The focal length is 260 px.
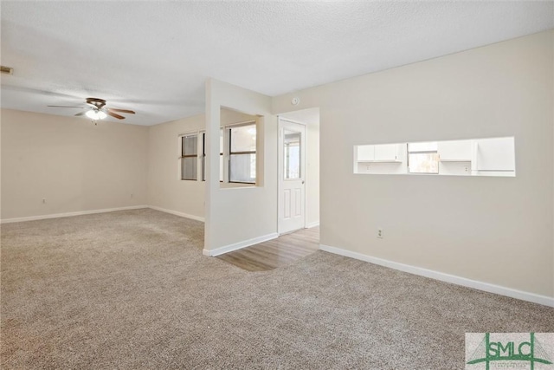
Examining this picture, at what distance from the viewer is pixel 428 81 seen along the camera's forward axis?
9.50ft

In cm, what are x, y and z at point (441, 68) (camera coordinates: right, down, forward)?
(181, -128, 281)

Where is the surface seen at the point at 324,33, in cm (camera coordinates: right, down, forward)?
(43, -139, 235)

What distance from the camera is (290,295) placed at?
97.0 inches

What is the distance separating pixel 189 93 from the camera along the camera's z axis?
433 centimetres

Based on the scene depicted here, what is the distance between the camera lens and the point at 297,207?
5.14 meters

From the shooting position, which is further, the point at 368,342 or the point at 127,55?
the point at 127,55

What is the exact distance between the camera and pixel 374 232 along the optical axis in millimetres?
3330

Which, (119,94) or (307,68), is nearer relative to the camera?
(307,68)

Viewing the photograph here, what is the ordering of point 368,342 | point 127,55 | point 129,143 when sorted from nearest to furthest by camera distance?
point 368,342 < point 127,55 < point 129,143

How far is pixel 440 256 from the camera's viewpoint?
284 cm

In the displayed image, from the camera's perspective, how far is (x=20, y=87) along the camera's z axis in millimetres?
3998

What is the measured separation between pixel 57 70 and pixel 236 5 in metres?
2.89

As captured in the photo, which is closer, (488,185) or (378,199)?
(488,185)

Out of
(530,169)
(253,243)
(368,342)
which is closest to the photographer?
(368,342)

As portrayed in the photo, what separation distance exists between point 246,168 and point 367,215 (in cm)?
258

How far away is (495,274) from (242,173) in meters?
4.04

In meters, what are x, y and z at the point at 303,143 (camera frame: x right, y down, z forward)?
(0.54, -0.84, 5.19)

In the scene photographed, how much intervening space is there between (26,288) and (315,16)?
377 centimetres

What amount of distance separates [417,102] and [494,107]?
2.33ft

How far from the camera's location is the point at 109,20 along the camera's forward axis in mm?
2184

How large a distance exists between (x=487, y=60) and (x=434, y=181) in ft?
4.23

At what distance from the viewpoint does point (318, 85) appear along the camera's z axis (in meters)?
3.82
